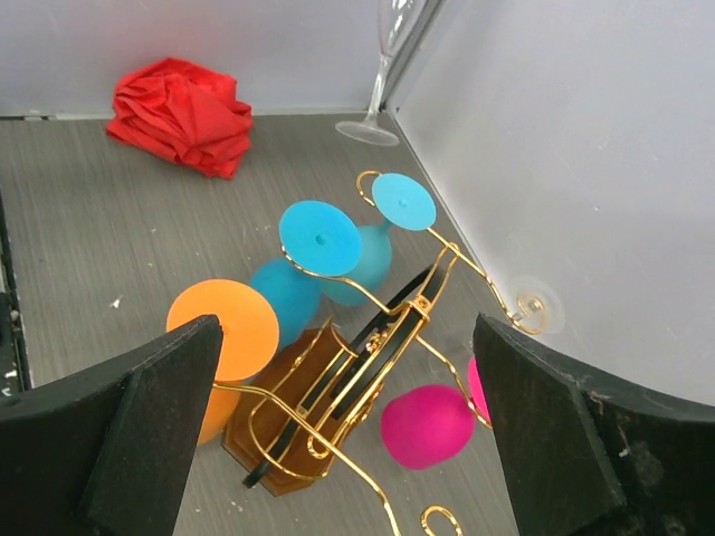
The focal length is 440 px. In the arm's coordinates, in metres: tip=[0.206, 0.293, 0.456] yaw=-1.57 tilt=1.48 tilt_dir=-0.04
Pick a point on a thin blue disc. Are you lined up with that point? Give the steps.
Thin blue disc: pixel (321, 239)
Where the gripper would land if it went straight down: (198, 494)
Gap right in the image ≈ 0.040 m
Gap up in the image ≈ 0.168 m
Image right, in the arm's axes = (cos(yaw), sin(yaw)) = (cos(-1.57), sin(-1.57)) = (0.001, -1.000)
Image up, in the arm's axes = (-sin(yaw), cos(yaw)) = (1.000, 0.001)
Move = gap right * image right + gap up * image up = 0.040 * (0.001, -1.000) + 0.168 * (1.000, 0.001) = (0.168, -0.040) m
Target = tip + move = (0.206, 0.293) + (0.168, -0.040) = (0.374, 0.253) m
Distance to move = sqrt(0.168^2 + (-0.040)^2) = 0.173 m
Lined up (within 0.02 m)? 0.173 >= 0.02, so no
